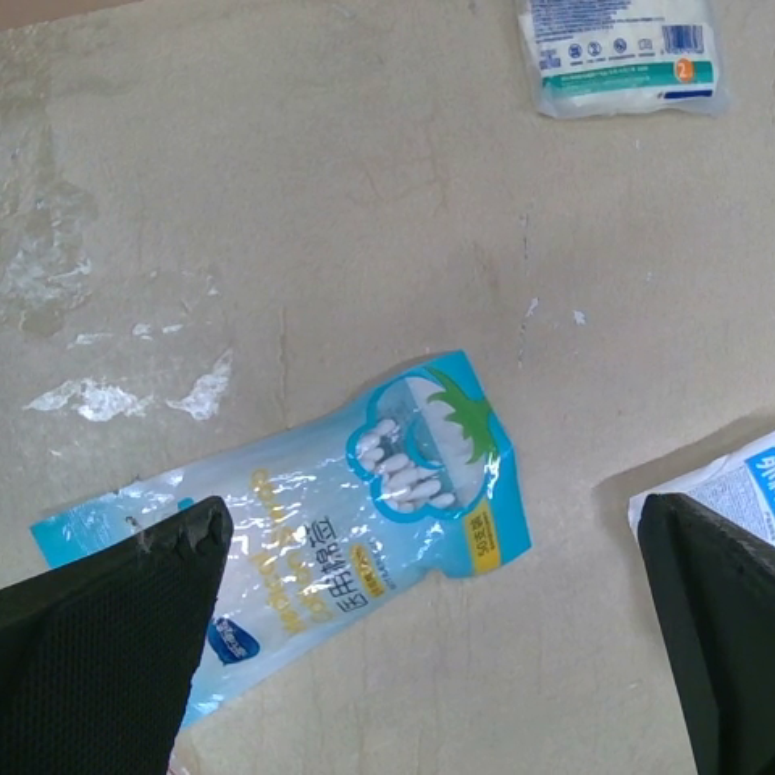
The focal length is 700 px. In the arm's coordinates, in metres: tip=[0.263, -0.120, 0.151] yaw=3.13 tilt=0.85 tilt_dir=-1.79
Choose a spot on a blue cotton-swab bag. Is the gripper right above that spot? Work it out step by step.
Blue cotton-swab bag: at (323, 517)
Spot straight below the gripper: (390, 458)
Offset right in the image ≈ -0.025 m
Offset up in the image ≈ -0.021 m
Image right, in the arm's axes = (cos(yaw), sin(yaw)) = (cos(3.13), sin(3.13)) = (-1.000, 0.012)
Image up, in the arm's axes = (-sin(yaw), cos(yaw)) = (-0.012, -1.000)
Move = offset right × image right + offset up × image up = -0.025 × (-1.000, 0.012) + (-0.021) × (-0.012, -1.000) = (0.025, 0.021) m
Target = tip + move = (0.263, -0.120) + (0.025, 0.021) = (0.288, -0.099) m
Distance to move = √(0.025² + 0.021²) = 0.033 m
Lined up (within 0.02 m)? 0.033 ≥ 0.02, so no
